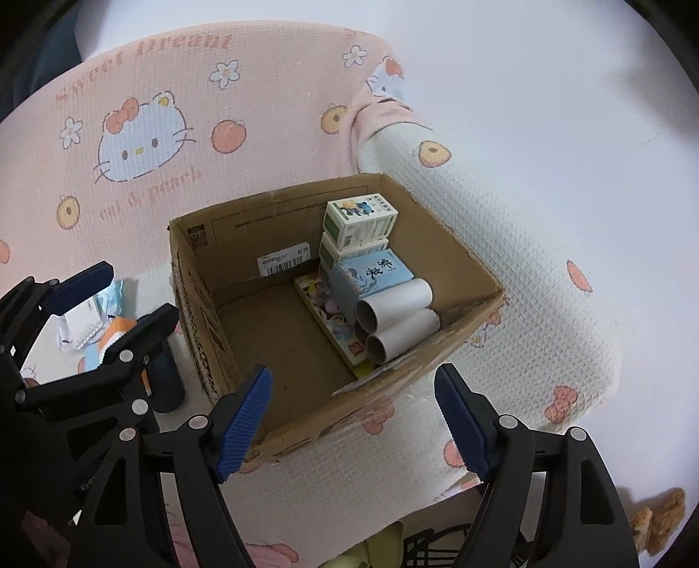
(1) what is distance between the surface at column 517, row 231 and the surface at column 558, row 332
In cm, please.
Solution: 13.3 cm
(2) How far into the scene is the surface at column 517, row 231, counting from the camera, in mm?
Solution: 277 mm
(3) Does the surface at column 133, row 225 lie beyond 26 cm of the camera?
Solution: yes
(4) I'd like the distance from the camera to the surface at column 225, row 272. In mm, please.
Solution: 327 mm
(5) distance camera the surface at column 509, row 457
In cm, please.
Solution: 5.6 cm
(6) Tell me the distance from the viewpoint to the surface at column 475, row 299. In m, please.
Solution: 0.300 m
